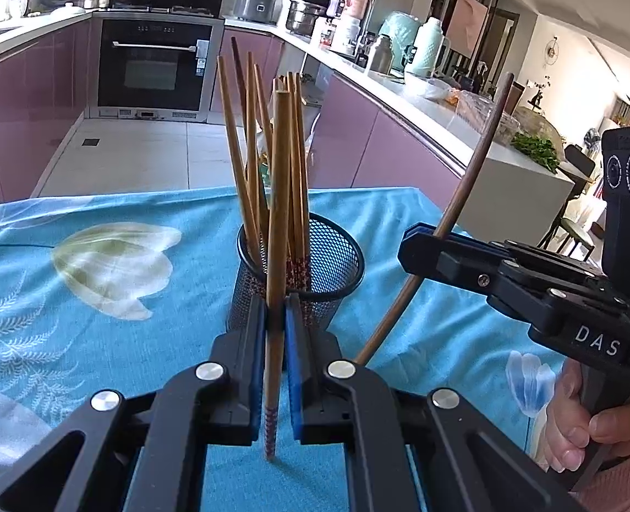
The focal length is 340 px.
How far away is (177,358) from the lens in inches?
9.46

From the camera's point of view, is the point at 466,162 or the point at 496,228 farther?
the point at 496,228

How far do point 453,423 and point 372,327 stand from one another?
0.266 m

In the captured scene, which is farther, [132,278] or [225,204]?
[225,204]

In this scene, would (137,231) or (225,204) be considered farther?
(225,204)

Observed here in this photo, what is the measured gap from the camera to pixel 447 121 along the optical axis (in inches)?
32.13

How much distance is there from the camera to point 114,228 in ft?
1.013

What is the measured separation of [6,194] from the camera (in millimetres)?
836

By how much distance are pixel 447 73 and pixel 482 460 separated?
3.986 meters

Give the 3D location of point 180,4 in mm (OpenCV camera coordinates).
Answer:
(-943, -1837, 1826)

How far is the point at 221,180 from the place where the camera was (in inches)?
69.75

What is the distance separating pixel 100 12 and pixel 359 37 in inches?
64.79

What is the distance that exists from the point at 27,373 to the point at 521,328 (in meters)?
0.530

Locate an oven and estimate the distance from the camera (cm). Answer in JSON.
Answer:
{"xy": [153, 67], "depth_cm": 182.4}

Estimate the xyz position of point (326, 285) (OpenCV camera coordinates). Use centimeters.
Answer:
(0.9, 2.3, 26.6)

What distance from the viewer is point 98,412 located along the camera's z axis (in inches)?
2.35

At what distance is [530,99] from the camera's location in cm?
359.7

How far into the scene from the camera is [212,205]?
0.381 meters

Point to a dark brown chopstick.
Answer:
(481, 155)

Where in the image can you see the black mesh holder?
[327,260]

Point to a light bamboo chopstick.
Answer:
(278,194)
